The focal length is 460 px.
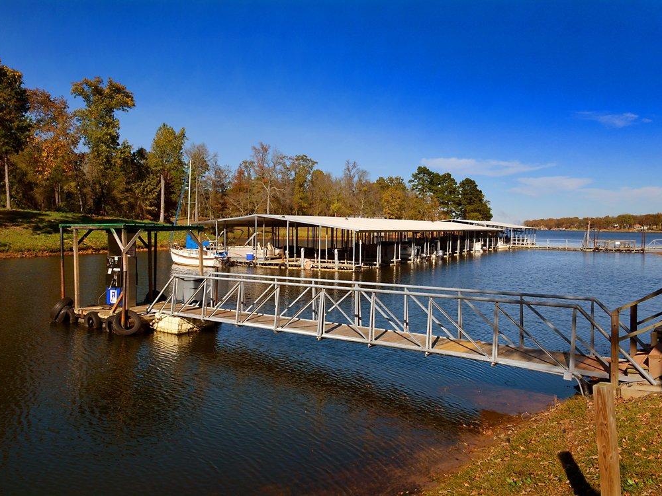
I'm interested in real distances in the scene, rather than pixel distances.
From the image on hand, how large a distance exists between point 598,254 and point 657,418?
210 ft

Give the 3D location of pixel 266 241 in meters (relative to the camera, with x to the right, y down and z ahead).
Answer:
(-8.80, -0.84, 62.54)

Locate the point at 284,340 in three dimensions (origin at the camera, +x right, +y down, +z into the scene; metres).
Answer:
(-1.65, 3.27, 16.20)

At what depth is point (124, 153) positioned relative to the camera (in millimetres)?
58070

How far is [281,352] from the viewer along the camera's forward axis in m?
14.9

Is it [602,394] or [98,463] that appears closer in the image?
[602,394]

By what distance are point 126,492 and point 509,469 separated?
19.6ft

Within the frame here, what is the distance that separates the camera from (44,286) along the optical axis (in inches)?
998

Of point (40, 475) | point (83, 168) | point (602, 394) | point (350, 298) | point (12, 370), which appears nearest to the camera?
point (602, 394)

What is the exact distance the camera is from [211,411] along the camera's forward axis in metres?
10.2

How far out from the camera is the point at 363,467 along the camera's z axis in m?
8.05

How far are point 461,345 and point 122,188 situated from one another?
213 ft

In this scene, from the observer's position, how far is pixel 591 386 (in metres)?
10.0

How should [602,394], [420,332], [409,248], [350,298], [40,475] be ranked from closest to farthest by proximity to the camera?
[602,394] < [40,475] < [420,332] < [350,298] < [409,248]

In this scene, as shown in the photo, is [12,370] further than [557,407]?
Yes

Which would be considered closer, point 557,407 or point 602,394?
point 602,394

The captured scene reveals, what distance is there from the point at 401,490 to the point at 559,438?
115 inches

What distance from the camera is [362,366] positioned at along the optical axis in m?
13.6

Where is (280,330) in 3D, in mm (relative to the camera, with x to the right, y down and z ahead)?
(-1497, 2427, 13564)

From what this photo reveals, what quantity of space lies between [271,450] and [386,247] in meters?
37.2

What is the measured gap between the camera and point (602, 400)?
514 centimetres

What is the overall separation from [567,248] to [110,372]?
7499cm

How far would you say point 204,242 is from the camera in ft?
165
